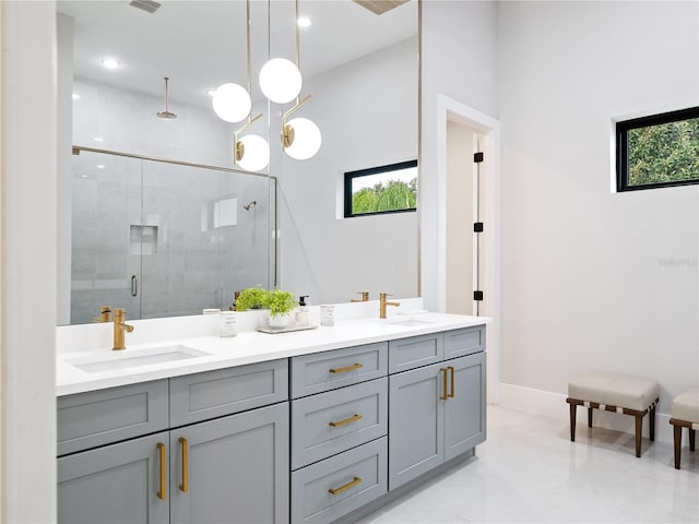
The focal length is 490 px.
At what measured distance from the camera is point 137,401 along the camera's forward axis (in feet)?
4.77

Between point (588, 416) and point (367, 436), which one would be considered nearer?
point (367, 436)

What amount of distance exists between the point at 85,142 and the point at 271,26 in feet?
3.66

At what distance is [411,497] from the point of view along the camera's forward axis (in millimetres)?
2414

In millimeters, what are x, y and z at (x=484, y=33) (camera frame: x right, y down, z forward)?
(1055, -1790, 3846)

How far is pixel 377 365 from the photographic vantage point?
220 cm

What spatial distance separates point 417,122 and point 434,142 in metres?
0.19

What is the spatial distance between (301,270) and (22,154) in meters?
2.21

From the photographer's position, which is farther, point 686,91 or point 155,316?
point 686,91

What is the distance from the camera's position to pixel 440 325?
2.55 metres

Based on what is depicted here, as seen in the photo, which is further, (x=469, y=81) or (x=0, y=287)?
(x=469, y=81)

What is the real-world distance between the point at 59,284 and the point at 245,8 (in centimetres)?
152

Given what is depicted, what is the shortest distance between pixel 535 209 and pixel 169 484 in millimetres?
3178

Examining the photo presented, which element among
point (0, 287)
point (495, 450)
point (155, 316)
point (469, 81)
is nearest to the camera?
point (0, 287)

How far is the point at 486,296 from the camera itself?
12.8 ft

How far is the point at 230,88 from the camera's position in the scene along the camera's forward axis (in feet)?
7.66

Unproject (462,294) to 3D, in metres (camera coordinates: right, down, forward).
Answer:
(0.99, 0.28, 4.32)

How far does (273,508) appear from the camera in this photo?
5.86 feet

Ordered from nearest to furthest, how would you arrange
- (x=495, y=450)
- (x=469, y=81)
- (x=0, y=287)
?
(x=0, y=287), (x=495, y=450), (x=469, y=81)

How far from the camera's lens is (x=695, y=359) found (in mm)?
3035

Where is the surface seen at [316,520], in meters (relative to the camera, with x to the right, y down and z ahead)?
(-0.13, 1.01, 1.93)

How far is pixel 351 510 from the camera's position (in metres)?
2.06

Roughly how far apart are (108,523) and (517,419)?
295 cm
